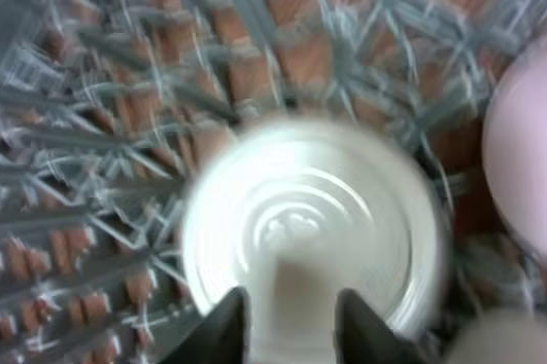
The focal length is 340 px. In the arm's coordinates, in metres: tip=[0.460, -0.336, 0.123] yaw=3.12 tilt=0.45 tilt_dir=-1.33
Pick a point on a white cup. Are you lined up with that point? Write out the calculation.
White cup: pixel (315, 226)
Going straight down, the gripper lands at: (300, 281)
Gap right in the image ≈ 0.006 m
Gap up in the image ≈ 0.020 m
Image right, in the arm's axes = (cos(yaw), sin(yaw)) = (cos(3.12), sin(3.12)) = (-1.000, 0.022)
Image up, in the arm's axes = (-sin(yaw), cos(yaw)) = (-0.022, -1.000)
Move = gap right × image right + gap up × image up = 0.006 × (-1.000, 0.022) + 0.020 × (-0.022, -1.000) = (-0.006, -0.020) m
New position = tip + move = (0.460, -0.336) + (-0.006, -0.020) = (0.454, -0.356) m
Length of the move = √((-0.006)² + (-0.020)²) = 0.021 m
Lined up (within 0.02 m)? 0.021 ≥ 0.02, so no
